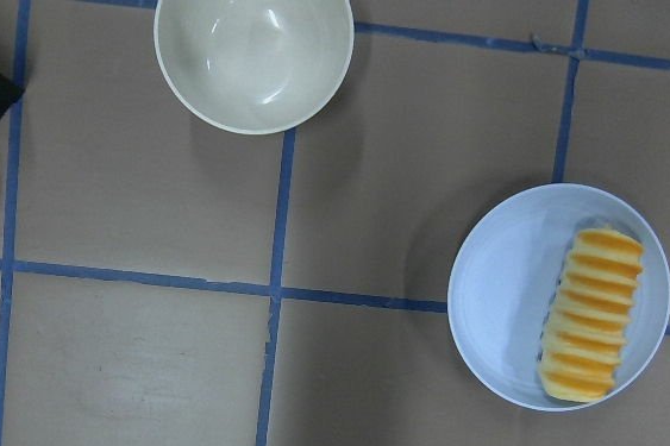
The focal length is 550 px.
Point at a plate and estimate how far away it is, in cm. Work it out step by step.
Position in the image: (506, 268)
Opposite edges: (559, 184), (559, 410)
Apparent span = 410 - 184 = 226 px
True span ≈ 19.9 cm
Distance from the camera = focal length × true span / apparent span = 550 × 19.9 / 226 = 48.4 cm
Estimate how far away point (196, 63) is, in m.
0.457
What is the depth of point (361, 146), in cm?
49.0
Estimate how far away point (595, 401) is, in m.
0.482
